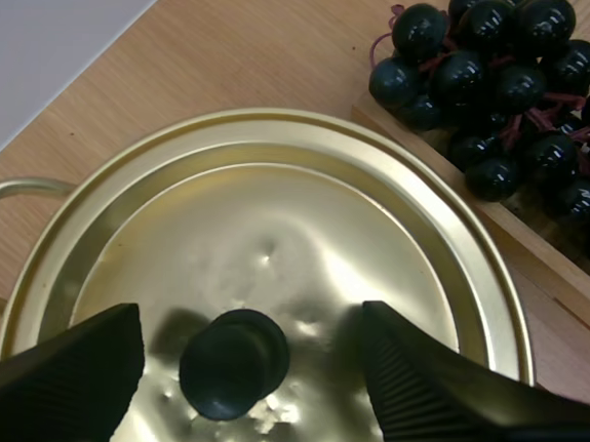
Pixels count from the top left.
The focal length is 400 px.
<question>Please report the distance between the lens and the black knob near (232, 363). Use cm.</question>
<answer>9.9</answer>
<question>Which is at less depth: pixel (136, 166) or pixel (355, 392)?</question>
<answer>pixel (355, 392)</answer>
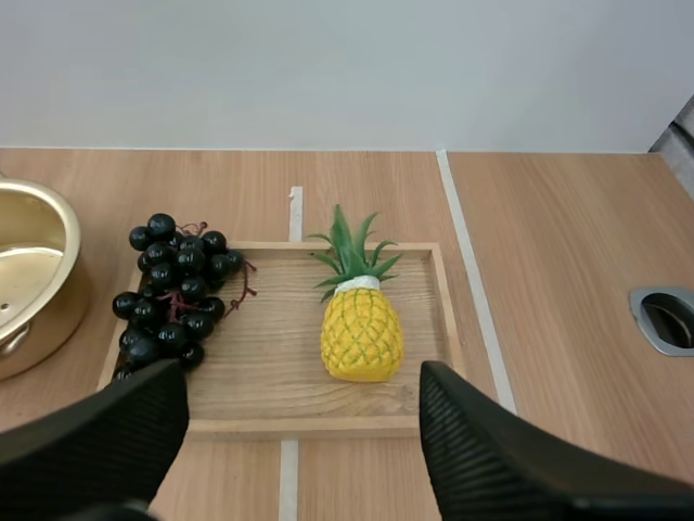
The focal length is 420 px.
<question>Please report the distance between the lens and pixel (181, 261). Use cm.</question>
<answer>30.4</answer>
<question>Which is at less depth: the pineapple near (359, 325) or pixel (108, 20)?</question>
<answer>pineapple near (359, 325)</answer>
